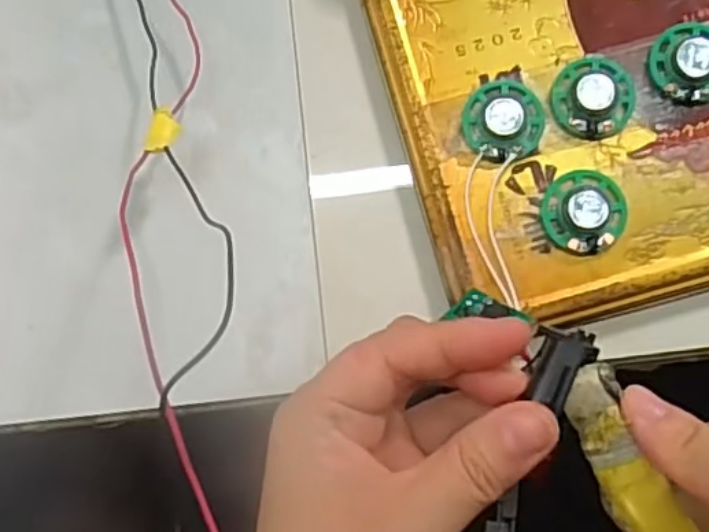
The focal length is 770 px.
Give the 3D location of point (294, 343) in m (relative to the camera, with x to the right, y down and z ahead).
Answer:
(-0.021, 0.027, 0.279)

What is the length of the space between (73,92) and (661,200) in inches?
8.71

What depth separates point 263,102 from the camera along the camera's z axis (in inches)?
11.29

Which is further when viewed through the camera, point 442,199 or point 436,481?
point 442,199

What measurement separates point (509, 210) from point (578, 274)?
31 mm

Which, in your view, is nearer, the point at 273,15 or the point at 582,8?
the point at 582,8

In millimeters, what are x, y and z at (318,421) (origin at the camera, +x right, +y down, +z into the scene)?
(-9, 41, 214)

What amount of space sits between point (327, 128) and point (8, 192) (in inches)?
4.84

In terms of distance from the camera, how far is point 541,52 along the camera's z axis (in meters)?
0.26

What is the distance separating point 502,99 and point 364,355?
0.10 m

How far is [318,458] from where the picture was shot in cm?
20.9

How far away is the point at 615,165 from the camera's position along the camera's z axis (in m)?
0.26

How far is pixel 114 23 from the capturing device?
0.29 metres

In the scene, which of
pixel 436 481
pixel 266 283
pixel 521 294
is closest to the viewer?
pixel 436 481

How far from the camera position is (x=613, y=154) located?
10.16 inches

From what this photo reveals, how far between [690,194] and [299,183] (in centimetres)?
13.8

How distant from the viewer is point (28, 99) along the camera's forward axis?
0.970ft

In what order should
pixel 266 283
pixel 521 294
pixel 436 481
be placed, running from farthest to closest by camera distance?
pixel 266 283 → pixel 521 294 → pixel 436 481

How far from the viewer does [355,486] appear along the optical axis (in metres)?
0.21

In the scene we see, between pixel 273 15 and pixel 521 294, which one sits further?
pixel 273 15

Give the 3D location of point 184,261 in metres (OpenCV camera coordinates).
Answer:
(-0.063, -0.003, 0.288)

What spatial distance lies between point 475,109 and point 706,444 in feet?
0.43

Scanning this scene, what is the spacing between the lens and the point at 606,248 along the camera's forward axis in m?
0.26
